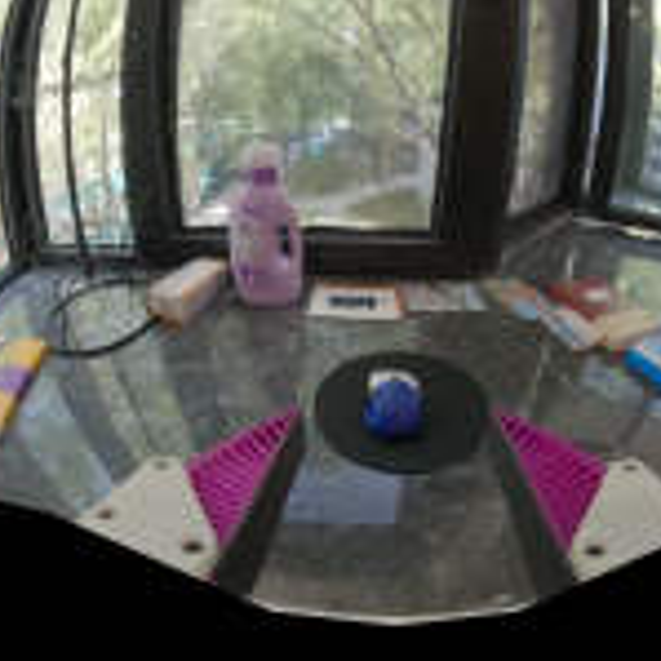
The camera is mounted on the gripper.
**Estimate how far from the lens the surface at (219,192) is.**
74.3 centimetres

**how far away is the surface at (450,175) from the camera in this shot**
62.4 centimetres

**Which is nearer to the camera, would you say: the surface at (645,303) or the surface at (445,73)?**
the surface at (445,73)

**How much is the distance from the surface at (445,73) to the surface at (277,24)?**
33.0 centimetres

